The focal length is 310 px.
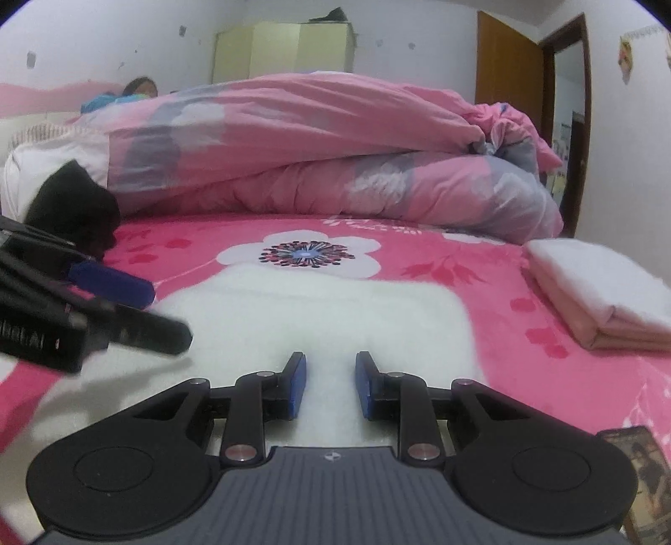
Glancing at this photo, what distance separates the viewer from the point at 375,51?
2.009 metres

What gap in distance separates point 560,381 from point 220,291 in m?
0.289

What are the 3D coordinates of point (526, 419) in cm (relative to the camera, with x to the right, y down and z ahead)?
(4.6, 3.2, 6.1)

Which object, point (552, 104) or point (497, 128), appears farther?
point (552, 104)

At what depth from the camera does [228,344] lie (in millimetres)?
146

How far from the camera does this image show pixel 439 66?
195.7 centimetres

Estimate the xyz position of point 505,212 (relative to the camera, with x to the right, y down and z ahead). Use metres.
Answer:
(0.397, -0.175, 0.644)

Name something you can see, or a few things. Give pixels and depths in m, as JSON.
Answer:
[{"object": "white fleece garment", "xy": [319, 310], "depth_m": 0.181}, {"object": "big rumpled pink-and-grey floral quilt", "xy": [315, 155], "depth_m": 0.621}]

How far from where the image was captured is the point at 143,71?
4.060 ft

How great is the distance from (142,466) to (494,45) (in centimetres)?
262.7

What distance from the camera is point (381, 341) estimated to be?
15.3 centimetres

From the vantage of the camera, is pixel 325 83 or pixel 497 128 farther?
pixel 497 128

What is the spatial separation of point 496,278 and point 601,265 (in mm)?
178

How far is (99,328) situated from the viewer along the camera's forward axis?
0.080 metres

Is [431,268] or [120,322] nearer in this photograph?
[120,322]

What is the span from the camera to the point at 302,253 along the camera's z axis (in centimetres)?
48.1

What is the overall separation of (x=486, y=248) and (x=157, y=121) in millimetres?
752

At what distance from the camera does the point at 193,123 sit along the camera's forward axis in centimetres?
52.9
